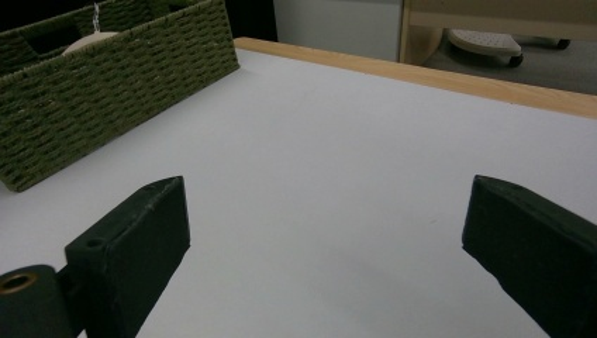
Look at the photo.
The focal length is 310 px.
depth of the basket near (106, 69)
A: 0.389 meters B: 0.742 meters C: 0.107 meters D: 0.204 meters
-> A
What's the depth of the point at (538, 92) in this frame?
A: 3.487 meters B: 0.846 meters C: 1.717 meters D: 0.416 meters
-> D
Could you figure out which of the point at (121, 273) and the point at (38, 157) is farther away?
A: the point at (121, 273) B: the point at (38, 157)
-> B
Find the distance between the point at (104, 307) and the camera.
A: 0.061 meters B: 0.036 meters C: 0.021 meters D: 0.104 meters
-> A
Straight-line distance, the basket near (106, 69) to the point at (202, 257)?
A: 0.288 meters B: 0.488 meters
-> A
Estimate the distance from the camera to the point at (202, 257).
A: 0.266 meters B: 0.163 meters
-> A
